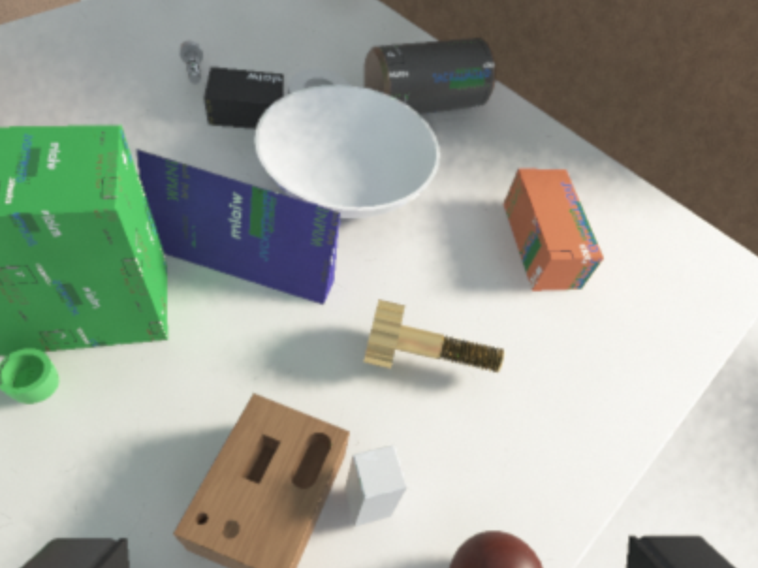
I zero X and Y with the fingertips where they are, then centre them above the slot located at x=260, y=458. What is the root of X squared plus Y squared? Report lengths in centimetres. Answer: About 10.8 cm.
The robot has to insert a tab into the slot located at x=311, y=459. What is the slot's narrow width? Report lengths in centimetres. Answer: About 1.5 cm.
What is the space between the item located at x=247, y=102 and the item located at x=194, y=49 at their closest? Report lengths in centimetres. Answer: About 1.5 cm.
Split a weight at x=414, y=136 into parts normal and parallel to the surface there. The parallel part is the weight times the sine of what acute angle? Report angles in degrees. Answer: About 59°.
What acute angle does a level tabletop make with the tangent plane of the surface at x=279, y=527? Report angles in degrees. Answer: About 0°.
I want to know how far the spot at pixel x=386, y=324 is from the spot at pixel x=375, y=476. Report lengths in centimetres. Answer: About 11.8 cm.
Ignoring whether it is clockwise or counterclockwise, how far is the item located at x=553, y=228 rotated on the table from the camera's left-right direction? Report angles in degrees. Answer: About 83°.
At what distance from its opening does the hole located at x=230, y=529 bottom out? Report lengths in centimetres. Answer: About 0.4 cm.
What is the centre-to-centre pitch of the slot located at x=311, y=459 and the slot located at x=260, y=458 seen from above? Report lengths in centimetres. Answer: About 2.9 cm.
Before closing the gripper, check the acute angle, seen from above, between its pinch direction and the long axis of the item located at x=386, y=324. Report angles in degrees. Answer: About 11°.
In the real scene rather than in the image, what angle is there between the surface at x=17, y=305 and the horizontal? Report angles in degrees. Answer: About 90°.
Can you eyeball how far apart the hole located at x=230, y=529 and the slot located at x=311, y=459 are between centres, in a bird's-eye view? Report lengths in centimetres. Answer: About 5.8 cm.
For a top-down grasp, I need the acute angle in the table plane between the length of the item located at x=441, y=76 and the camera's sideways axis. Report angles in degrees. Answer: About 20°.
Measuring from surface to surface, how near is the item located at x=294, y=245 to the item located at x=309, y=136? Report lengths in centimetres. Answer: About 3.5 cm.
